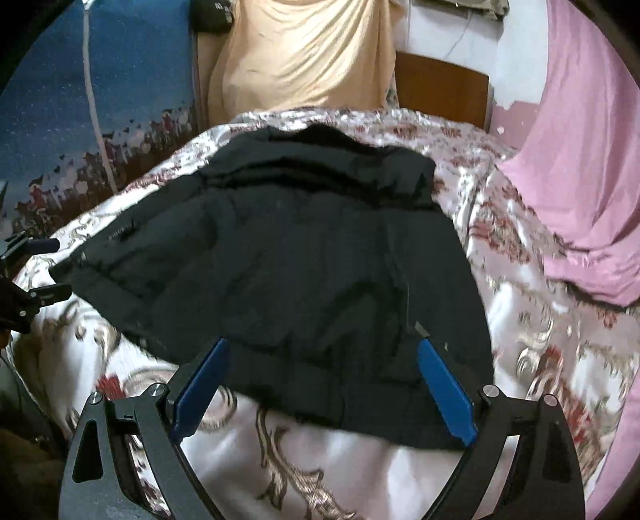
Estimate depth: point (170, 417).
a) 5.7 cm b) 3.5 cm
a)
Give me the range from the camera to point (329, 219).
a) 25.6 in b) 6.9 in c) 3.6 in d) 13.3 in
d)
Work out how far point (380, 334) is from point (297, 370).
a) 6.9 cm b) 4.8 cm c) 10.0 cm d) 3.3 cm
a)
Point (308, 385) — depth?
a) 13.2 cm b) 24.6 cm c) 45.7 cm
a)
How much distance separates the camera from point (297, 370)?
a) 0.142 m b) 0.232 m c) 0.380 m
a)
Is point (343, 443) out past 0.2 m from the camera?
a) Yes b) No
b)
